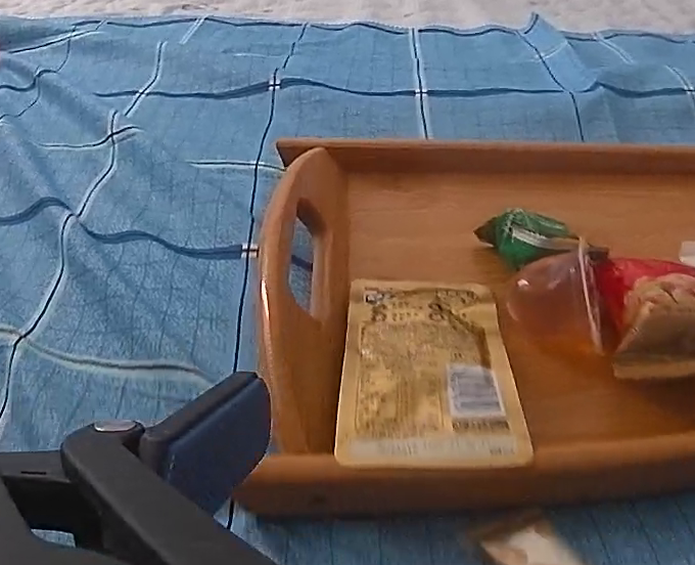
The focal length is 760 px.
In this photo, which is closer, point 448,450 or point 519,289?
point 448,450

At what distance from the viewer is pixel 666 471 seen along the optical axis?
247 millimetres

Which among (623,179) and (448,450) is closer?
(448,450)

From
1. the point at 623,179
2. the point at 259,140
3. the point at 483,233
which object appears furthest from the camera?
the point at 259,140

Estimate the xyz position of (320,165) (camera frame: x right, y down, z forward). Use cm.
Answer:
(-1.6, -6.5, 42.3)

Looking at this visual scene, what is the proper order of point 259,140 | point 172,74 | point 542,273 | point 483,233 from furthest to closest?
point 172,74 → point 259,140 → point 483,233 → point 542,273

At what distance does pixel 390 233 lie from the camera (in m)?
0.398

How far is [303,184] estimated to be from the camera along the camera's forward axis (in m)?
0.386

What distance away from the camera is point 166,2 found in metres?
0.807

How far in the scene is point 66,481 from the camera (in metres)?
0.094

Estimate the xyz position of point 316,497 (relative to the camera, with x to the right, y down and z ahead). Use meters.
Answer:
(-0.012, 0.072, 0.249)

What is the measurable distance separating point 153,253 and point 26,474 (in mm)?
295

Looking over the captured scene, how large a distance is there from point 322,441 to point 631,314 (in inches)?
5.11

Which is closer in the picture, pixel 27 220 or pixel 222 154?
pixel 27 220

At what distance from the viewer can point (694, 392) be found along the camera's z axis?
286 mm

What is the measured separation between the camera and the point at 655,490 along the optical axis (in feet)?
0.827

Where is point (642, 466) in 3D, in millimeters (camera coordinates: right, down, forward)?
(99, 65, 245)

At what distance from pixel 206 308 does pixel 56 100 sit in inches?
11.72

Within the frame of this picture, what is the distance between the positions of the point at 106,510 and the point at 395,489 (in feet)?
0.569

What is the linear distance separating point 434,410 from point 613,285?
0.343 feet

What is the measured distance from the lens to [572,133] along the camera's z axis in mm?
502

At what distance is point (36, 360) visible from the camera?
313 millimetres

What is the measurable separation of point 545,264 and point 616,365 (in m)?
0.058
